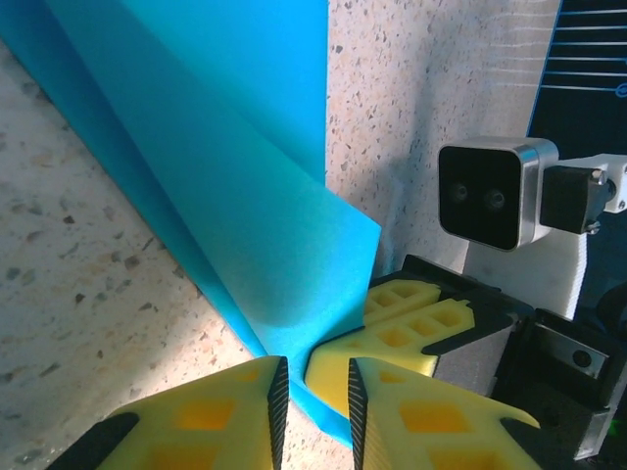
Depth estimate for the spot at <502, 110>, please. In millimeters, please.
337mm

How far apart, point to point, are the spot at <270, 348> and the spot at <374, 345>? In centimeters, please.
3.3cm

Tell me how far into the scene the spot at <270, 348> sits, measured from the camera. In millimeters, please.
118mm

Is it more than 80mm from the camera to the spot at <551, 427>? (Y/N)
Y

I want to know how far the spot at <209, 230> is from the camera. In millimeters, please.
89mm

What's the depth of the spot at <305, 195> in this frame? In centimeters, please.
9.9cm

